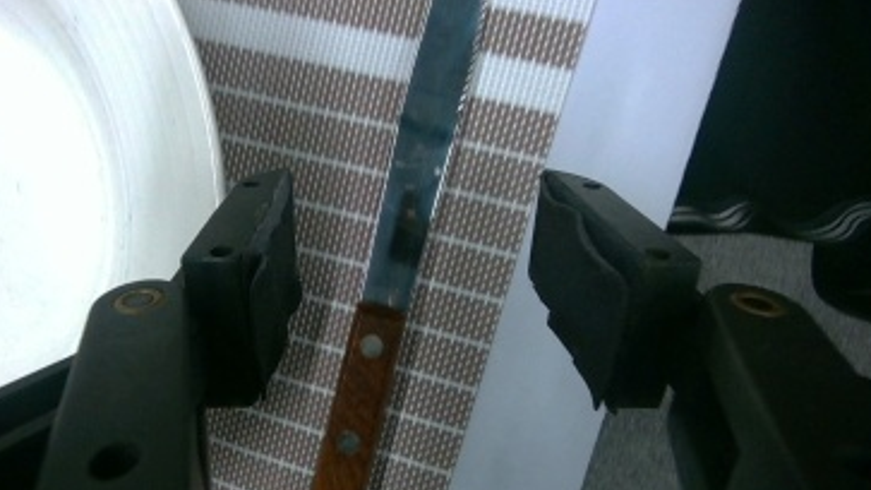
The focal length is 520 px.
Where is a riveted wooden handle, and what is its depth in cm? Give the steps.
Position in the image: (356, 416)
Endpoints: (333, 408), (382, 421)
Span in the image = √((382 - 333)² + (421 - 408)²) = 51 px
Actual span ≈ 1.4 cm
Depth = focal length · actual span / span in the image = 520 · 1.4 / 51 = 14.3 cm
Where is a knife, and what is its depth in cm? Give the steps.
Position in the image: (445, 63)
Endpoints: (377, 226), (426, 238)
Span in the image = √((426 - 377)² + (238 - 226)²) = 50 px
Actual span ≈ 1.3 cm
Depth = focal length · actual span / span in the image = 520 · 1.3 / 50 = 13.5 cm
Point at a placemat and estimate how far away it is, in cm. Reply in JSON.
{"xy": [303, 10], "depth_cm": 13.8}
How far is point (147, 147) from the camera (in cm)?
12.1
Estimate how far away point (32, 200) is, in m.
0.15
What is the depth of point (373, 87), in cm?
13.7
